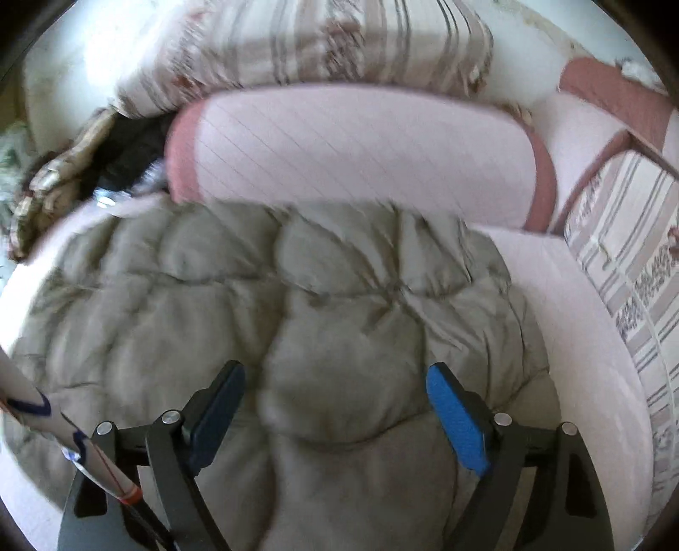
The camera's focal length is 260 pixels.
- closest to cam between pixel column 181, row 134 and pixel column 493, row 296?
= pixel column 493, row 296
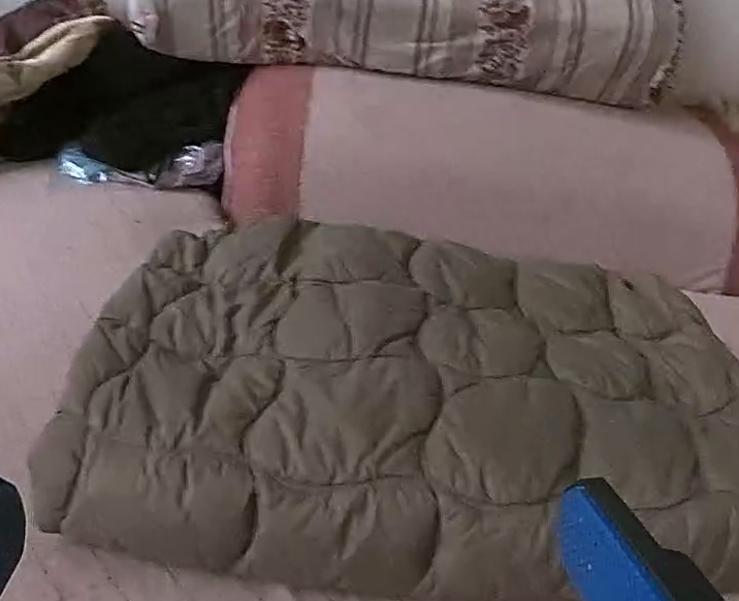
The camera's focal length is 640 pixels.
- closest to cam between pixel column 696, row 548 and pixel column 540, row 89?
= pixel column 696, row 548
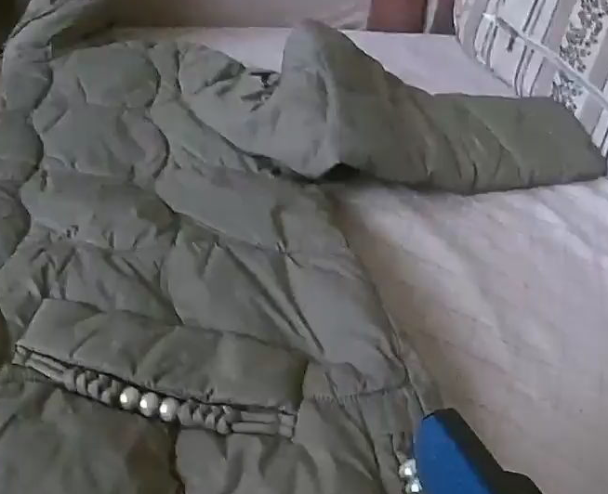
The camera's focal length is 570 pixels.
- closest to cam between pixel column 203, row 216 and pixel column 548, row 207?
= pixel column 203, row 216
